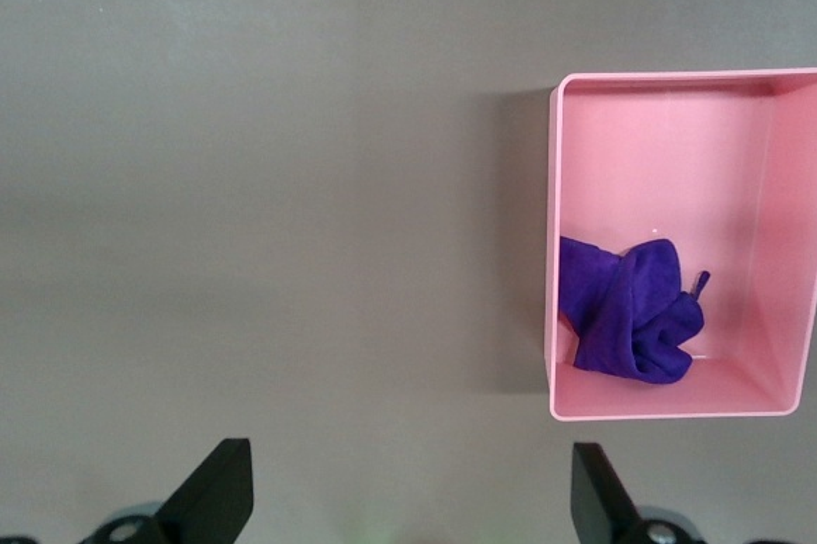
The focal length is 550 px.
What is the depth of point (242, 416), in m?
0.647
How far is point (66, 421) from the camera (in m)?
0.651
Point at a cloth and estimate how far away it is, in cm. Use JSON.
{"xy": [634, 309], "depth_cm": 56.3}
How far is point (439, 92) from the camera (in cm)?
53.6
